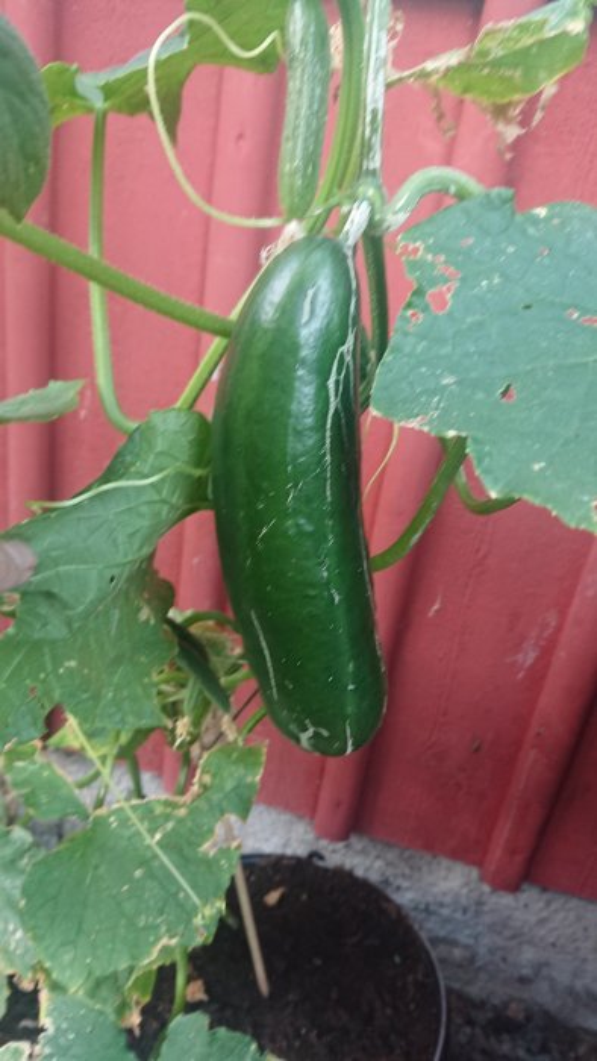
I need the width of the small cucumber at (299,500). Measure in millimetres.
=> Around 43mm.
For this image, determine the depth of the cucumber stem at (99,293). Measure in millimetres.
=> Around 503mm.
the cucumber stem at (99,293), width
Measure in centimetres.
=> Around 0.6cm.
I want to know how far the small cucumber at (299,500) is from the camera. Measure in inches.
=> Around 16.9in.
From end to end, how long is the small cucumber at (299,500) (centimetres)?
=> Around 15.4cm.
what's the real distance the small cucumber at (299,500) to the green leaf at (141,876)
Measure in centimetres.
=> Around 16.7cm.
